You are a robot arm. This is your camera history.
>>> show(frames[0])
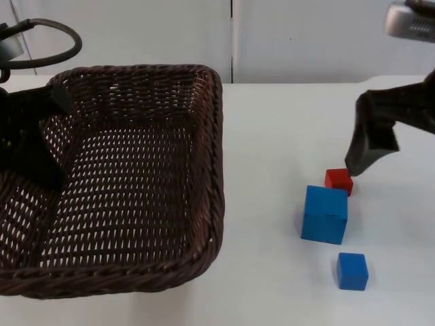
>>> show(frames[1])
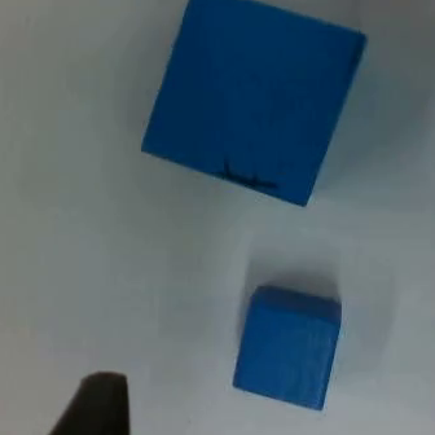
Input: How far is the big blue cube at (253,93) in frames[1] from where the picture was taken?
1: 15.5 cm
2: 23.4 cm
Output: 2
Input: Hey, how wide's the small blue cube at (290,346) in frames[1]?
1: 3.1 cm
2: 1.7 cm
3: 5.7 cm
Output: 1
